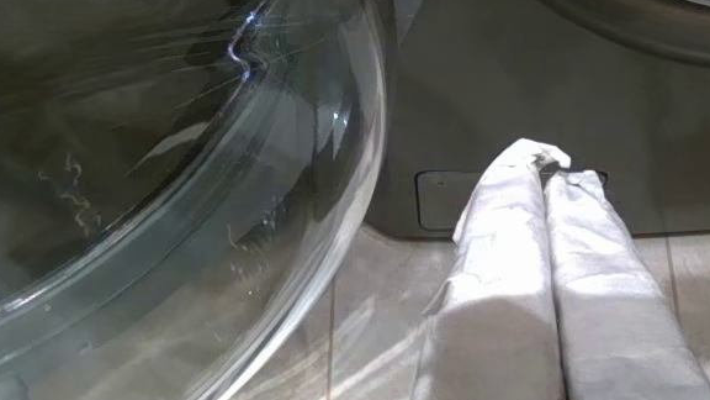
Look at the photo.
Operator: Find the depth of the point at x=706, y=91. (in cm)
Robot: 55
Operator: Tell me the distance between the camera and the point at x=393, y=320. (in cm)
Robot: 76
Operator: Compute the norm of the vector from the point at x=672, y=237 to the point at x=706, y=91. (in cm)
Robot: 25
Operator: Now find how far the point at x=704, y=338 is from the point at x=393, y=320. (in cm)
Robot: 30
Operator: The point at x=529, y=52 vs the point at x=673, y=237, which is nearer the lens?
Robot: point at x=529, y=52
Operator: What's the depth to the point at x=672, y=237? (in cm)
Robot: 77
